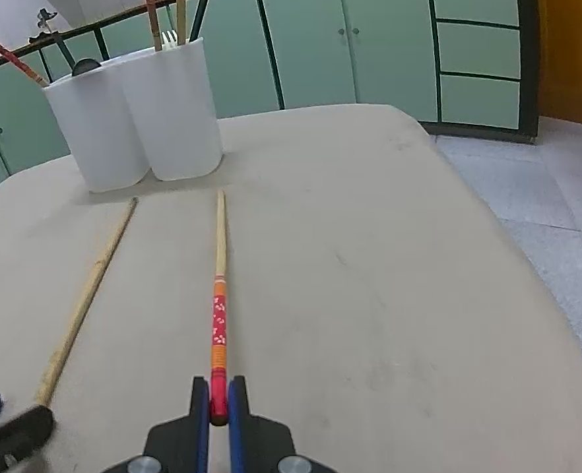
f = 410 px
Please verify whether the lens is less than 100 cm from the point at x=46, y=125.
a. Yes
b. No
b
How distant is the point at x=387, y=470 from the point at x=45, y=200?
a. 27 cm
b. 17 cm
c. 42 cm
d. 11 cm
c
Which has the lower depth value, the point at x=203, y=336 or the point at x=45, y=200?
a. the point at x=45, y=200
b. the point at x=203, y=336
b
